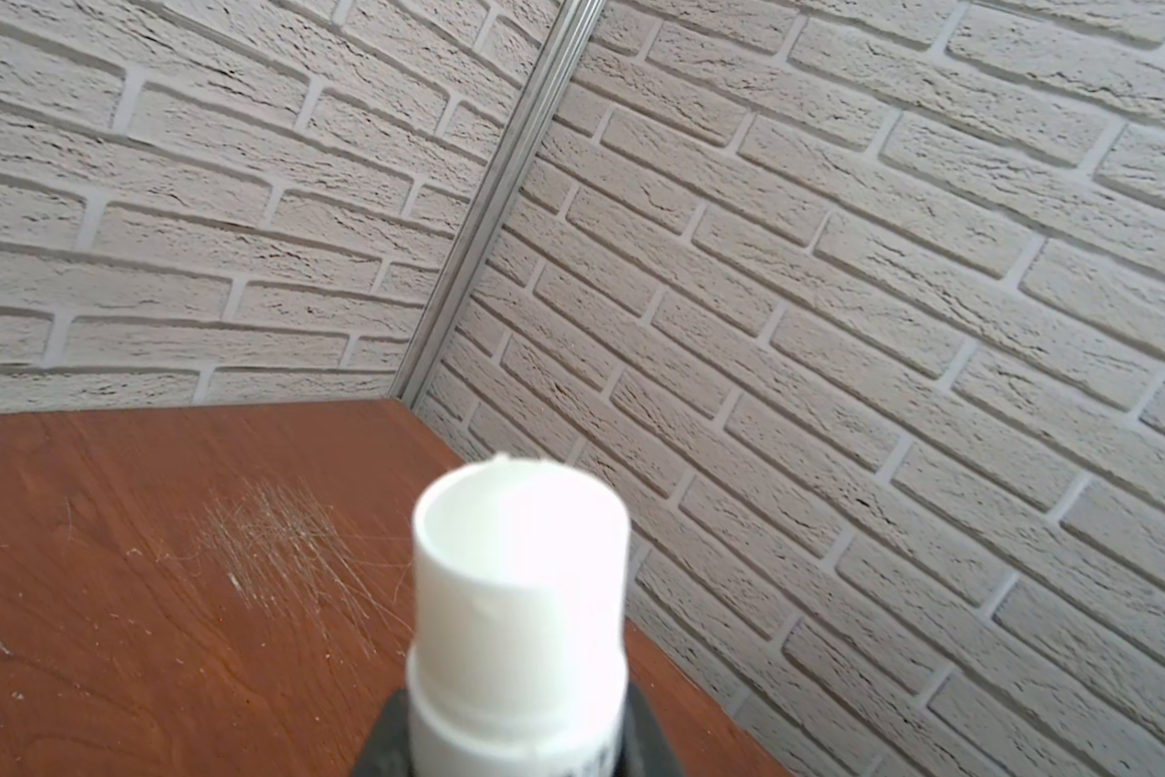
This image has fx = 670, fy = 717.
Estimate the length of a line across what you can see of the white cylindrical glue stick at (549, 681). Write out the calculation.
Actual size ≈ 2.4 cm
Edge pixels: (407, 680), (626, 683)
Apparent size = √((626 − 407)² + (683 − 680)²) = 219 px
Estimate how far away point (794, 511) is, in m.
0.642
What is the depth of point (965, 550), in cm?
56.8
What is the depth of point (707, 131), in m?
0.702
